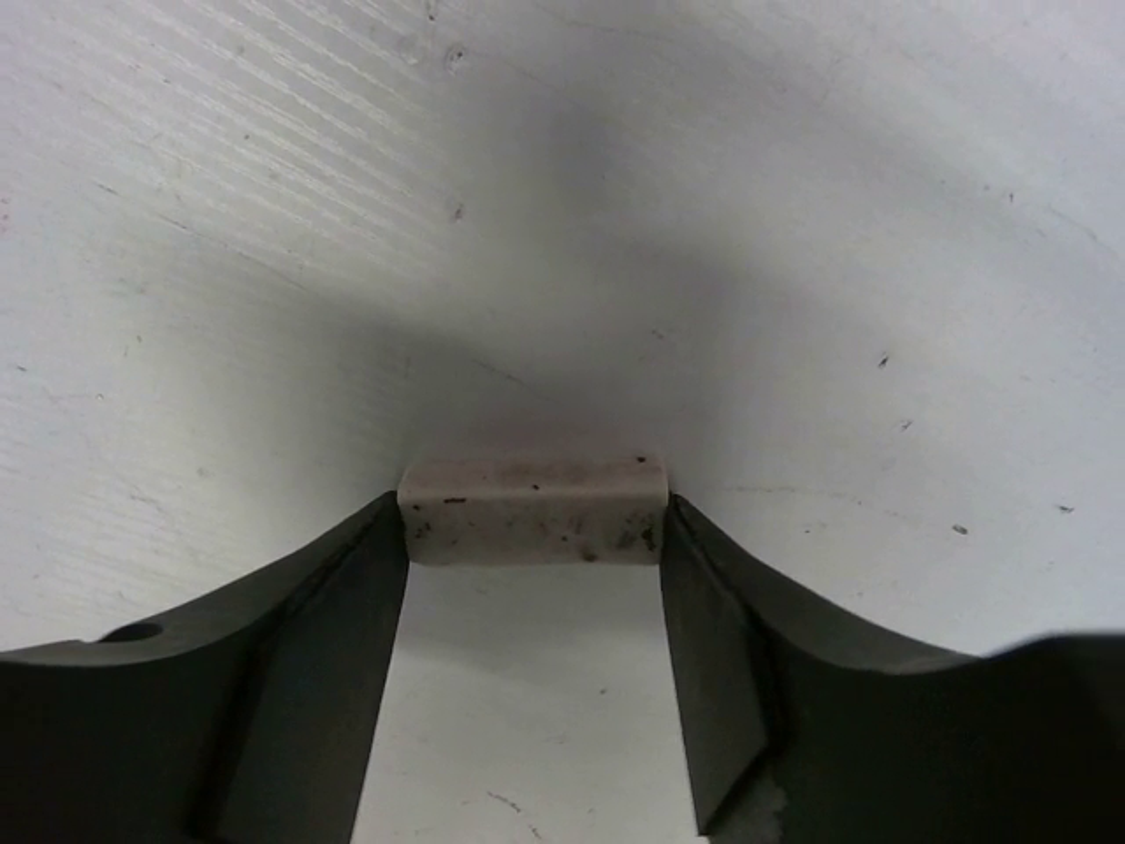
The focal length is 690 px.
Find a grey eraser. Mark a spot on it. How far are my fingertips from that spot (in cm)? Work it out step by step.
Where the fingertips would meet: pixel (533, 509), depth ≈ 14.9 cm
Grey eraser: pixel (533, 510), depth ≈ 13.5 cm
Forward = object depth - fingertip depth = 13.5 - 14.9 = -1.4 cm
Right of the fingertips ≈ 0.1 cm
Down from the fingertips ≈ -0.1 cm
Total distance = sqrt(forward^2 + right^2 + down^2) = sqrt((-1.4)^2 + 0.1^2 + (-0.1)^2) = 1.4 cm
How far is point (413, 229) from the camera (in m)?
0.113
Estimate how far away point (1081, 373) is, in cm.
12.9
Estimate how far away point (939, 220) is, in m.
0.112
